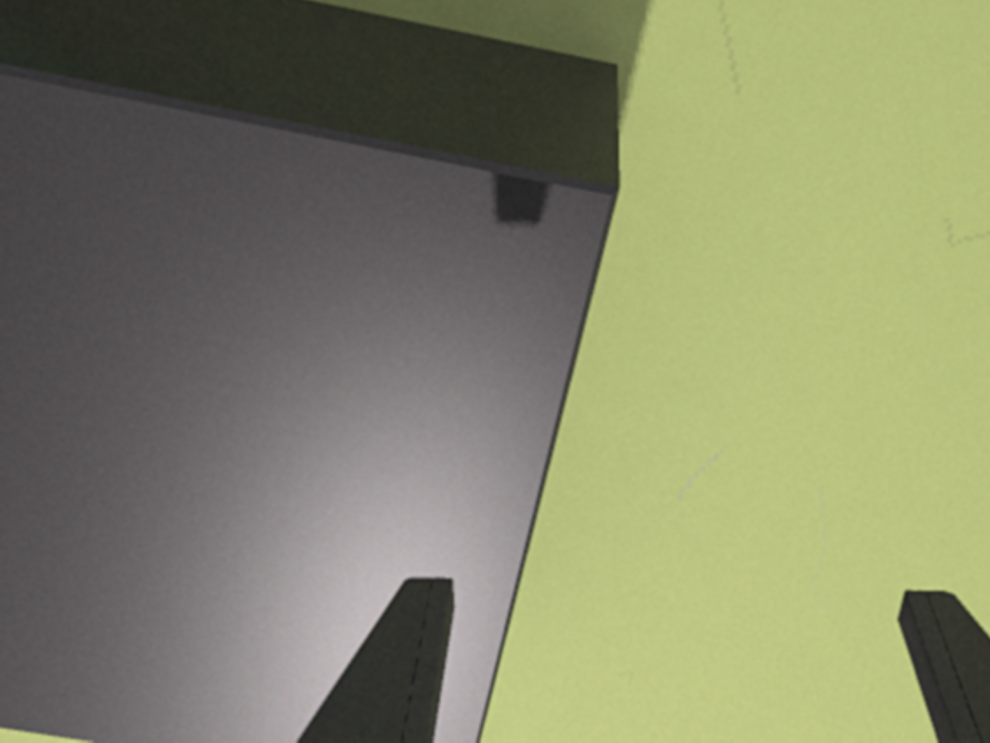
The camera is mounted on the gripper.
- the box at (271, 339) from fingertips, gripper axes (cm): 5 to the left, 1 up, 3 forward
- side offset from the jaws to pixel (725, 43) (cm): 1 to the right
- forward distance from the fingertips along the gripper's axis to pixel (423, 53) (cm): 5
